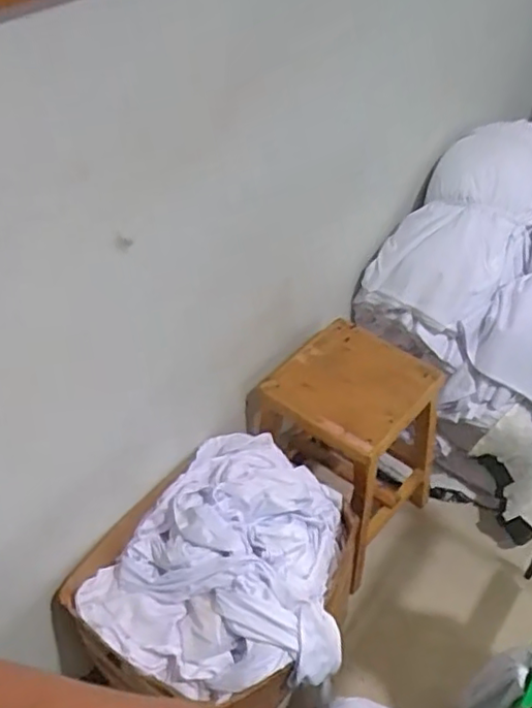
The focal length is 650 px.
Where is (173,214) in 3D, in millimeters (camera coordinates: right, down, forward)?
(-127, -192, 921)

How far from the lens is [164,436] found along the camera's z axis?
4.043 feet

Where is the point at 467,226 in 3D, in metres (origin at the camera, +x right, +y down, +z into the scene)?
(0.460, -0.289, 1.474)

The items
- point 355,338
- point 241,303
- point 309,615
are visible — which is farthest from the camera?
point 355,338

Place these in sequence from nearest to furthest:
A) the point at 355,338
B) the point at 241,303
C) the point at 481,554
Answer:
the point at 241,303 < the point at 355,338 < the point at 481,554

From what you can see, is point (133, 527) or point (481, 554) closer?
point (133, 527)

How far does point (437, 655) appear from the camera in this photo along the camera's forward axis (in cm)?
150.6

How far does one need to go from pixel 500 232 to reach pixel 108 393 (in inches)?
37.17

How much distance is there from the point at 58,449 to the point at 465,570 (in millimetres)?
1055

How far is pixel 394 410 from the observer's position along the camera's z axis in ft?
4.124

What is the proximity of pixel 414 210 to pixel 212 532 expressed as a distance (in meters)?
0.924

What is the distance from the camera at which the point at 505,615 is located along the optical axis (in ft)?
4.950

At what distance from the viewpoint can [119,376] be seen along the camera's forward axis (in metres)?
1.080

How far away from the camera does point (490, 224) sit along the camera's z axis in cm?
147.2

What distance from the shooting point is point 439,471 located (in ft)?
5.627

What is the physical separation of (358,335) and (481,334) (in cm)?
29.5

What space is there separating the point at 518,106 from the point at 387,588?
1436 mm

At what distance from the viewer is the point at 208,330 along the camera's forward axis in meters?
1.203

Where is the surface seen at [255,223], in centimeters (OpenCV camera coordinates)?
(-1.9, -26.4, 134.4)

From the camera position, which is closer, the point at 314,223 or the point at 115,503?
the point at 115,503

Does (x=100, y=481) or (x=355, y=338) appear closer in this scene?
(x=100, y=481)

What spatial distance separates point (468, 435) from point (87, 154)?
122.0cm

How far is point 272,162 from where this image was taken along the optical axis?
135.8 centimetres
